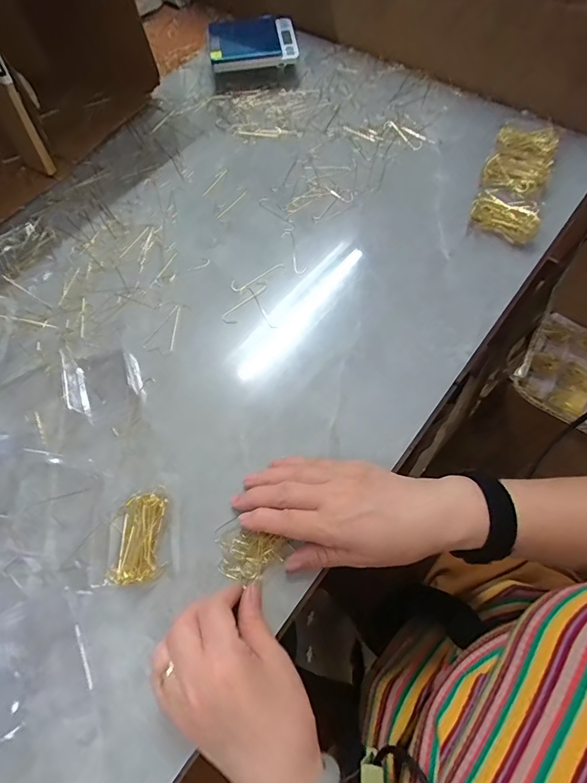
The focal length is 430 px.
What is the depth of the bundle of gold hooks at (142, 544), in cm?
34.7
